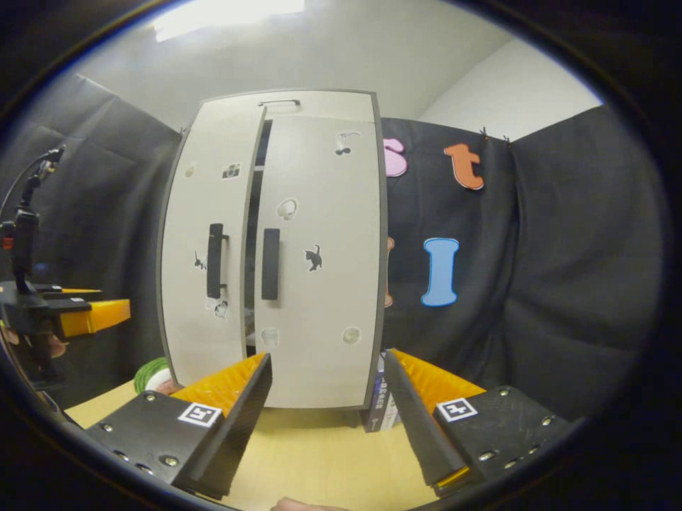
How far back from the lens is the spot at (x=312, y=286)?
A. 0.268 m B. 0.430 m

B. 0.430 m

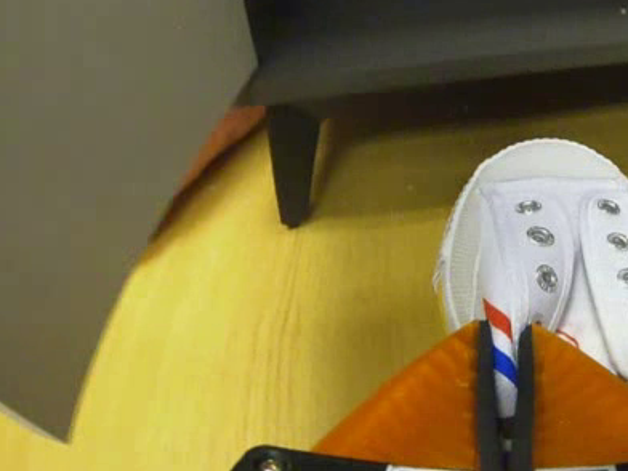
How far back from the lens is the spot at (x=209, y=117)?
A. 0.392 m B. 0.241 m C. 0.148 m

B. 0.241 m

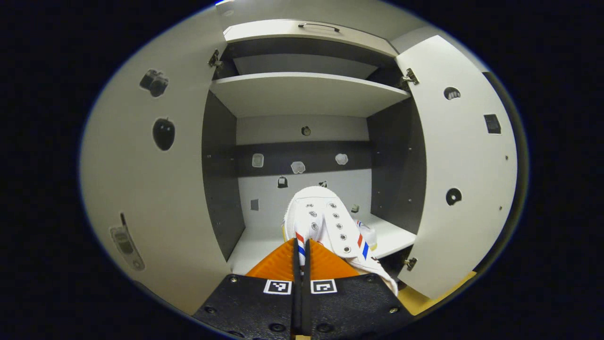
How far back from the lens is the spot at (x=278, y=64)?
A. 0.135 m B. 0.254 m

B. 0.254 m

